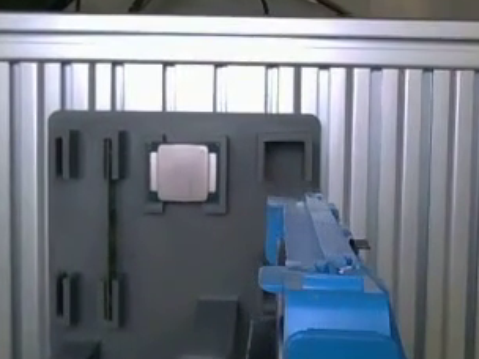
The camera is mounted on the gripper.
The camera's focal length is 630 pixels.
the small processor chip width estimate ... 5.0 centimetres.
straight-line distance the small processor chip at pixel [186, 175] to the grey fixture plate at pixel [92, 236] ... 8.7 centimetres.
